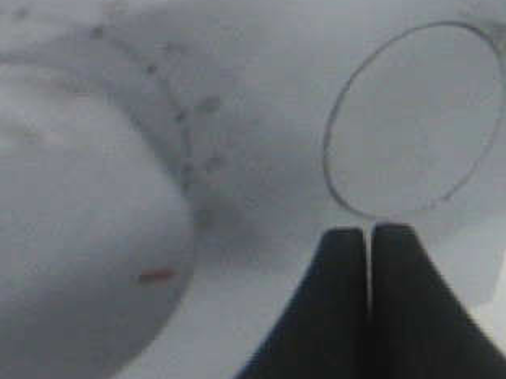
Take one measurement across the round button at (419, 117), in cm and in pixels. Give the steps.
Actual size: about 3.4 cm
Opposite edges: (335, 197), (496, 46)
Size in the image = sqrt((496 - 335)^2 + (197 - 46)^2) = 221 px
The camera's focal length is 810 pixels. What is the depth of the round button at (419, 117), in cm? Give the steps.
Distance from the camera = focal length * actual size / size in the image = 810 * 3.4 / 221 = 12.5 cm
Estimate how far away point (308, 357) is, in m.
0.082
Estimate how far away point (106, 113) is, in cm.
8.9
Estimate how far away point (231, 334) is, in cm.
12.6
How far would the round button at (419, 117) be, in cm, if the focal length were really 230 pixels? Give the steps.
Distance from the camera = focal length * actual size / size in the image = 230 * 3.4 / 221 = 3.5 cm
